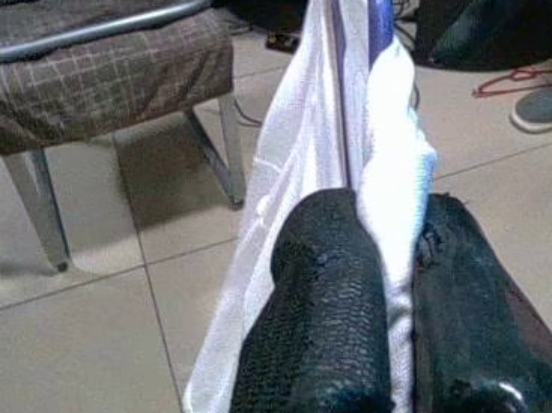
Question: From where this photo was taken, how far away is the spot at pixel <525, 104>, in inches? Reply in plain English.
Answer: From the lens, the spot at pixel <525, 104> is about 55.4 in away.

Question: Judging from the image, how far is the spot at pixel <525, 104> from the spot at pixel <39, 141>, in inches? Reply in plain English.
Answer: The 3D distance between the spot at pixel <525, 104> and the spot at pixel <39, 141> comes to 42.1 in.

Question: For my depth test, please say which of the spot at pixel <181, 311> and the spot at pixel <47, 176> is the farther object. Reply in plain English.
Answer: Comparing the spot at pixel <47, 176> and the spot at pixel <181, 311>, the more distant object is the spot at pixel <47, 176>.

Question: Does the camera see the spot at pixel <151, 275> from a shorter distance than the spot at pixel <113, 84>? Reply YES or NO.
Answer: NO.

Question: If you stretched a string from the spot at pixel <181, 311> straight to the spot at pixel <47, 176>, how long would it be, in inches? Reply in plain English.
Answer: The actual distance between the spot at pixel <181, 311> and the spot at pixel <47, 176> is close to 18.8 in.

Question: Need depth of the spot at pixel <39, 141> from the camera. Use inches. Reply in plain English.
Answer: Along the camera's viewing axis, the spot at pixel <39, 141> is 38.3 in out.

